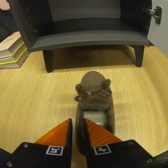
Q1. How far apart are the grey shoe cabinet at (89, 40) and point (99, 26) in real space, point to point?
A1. ~4.8 in

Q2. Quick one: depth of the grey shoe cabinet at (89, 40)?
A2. 8.1 in, roughly.

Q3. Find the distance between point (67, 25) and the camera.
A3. Estimated at 11.2 in.

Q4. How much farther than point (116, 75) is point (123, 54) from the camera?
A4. My estimate is 2.2 in.

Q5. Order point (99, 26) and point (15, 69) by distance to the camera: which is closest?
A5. The nearer one is point (99, 26).

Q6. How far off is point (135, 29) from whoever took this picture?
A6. It's roughly 10.0 in from the lens.

